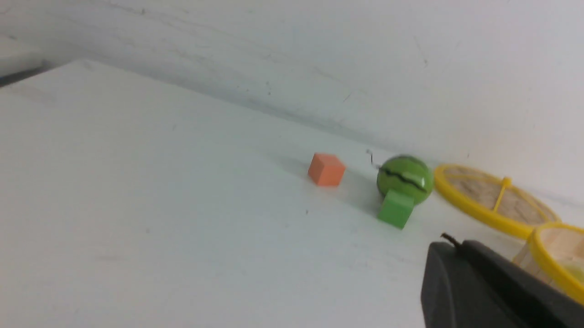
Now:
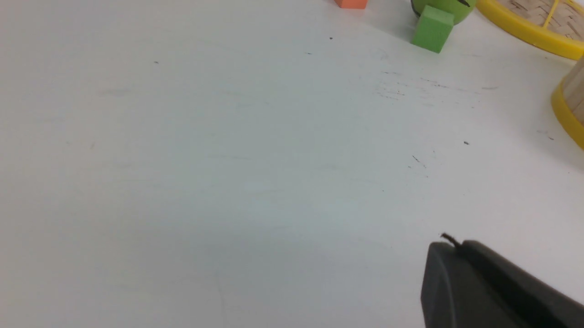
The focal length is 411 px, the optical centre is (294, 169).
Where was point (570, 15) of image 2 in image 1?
[516, 201]
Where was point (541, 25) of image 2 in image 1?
[491, 209]
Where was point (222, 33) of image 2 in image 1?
[211, 204]
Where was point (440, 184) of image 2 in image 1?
out of view
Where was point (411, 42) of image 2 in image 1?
[378, 218]
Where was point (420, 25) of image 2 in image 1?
[385, 205]
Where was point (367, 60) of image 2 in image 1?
[339, 234]
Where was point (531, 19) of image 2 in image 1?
[483, 203]
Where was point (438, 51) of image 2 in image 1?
[401, 228]
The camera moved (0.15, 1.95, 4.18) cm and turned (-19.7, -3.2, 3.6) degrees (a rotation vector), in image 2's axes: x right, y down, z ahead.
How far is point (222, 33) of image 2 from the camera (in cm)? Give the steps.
Same point in image 1: (211, 204)
Lens distortion: small
Corrected for the turn = (211, 204) rotated by (19.7, 3.2, -3.6) degrees = (231, 65)
Disparity in y = 65 - 33 = 32 px
Pixels from centre = 65 - 169 = -104 px
Depth = (focal length * move down - pixels from centre * move ahead) / disparity = (411 * 1.95 - (-104) * 4.18) / 32 = (801.45 - (-434.72)) / 32 = 1236.17 / 32 = 38.6 cm
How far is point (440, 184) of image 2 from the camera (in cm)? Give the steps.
Same point in image 1: out of view, so can't triangulate
Estimated depth: about 31.2 cm
